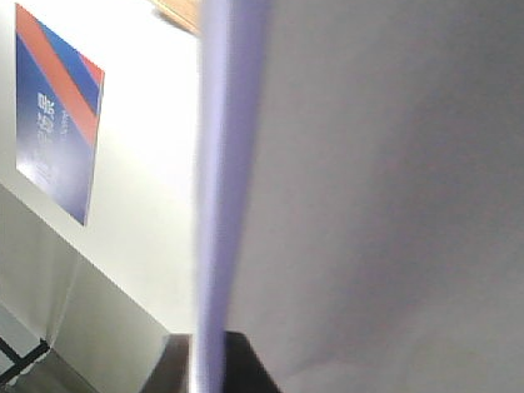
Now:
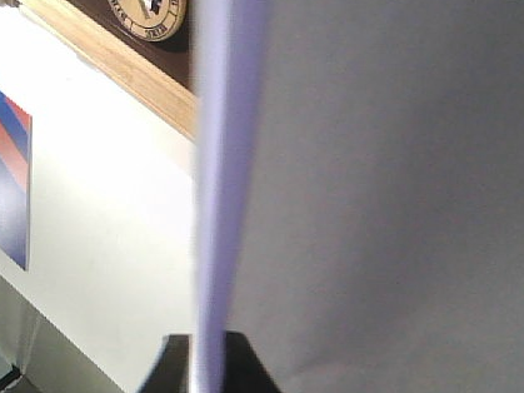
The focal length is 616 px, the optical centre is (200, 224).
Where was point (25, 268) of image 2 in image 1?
[83, 223]
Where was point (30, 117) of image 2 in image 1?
[103, 72]
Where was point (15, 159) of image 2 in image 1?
[84, 115]
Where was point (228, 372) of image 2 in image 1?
on the gripper
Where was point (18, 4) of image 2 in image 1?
out of view
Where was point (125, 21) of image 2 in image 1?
out of view
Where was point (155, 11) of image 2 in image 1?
out of view
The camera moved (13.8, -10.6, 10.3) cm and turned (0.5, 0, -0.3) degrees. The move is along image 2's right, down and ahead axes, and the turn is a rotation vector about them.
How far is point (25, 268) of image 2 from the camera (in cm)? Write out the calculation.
Match in image 1: (83, 223)
Lens distortion: small
Corrected for the turn = (83, 223) rotated by (-0.5, 0, 0.3) degrees = (83, 228)
Parallax in x = 83 - 25 = 58 px
Pixels from centre = 83 - 200 = -117 px
Depth = (focal length * move right - pixels from centre * move ahead) / parallax = (616 * 13.8 - (-117) * 10.3) / 58 = (8500.8 - (-1205.1)) / 58 = 9705.9 / 58 = 167.3 cm
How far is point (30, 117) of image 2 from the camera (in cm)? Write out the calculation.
Match in image 1: (103, 72)
Lens distortion: small
Corrected for the turn = (103, 72) rotated by (-0.5, 0, 0.3) degrees = (104, 77)
Parallax in x = 104 - 30 = 74 px
Pixels from centre = 104 - 200 = -96 px
Depth = (focal length * move right - pixels from centre * move ahead) / parallax = (616 * 13.8 - (-96) * 10.3) / 74 = (8500.8 - (-988.8)) / 74 = 9489.6 / 74 = 128.2 cm
